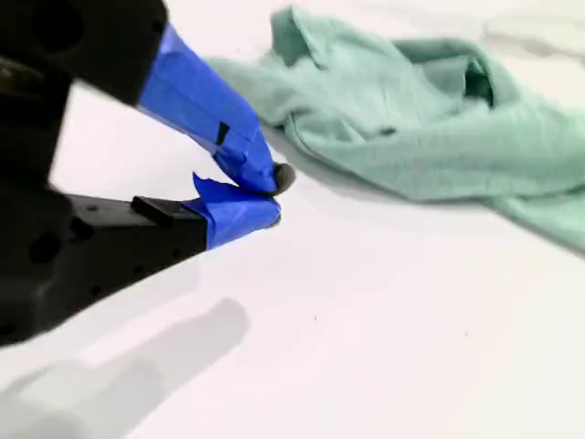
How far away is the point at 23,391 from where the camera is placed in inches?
4.95

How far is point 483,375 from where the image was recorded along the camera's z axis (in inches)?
5.32

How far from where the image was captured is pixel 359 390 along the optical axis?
13.0 centimetres

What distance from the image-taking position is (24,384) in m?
0.13
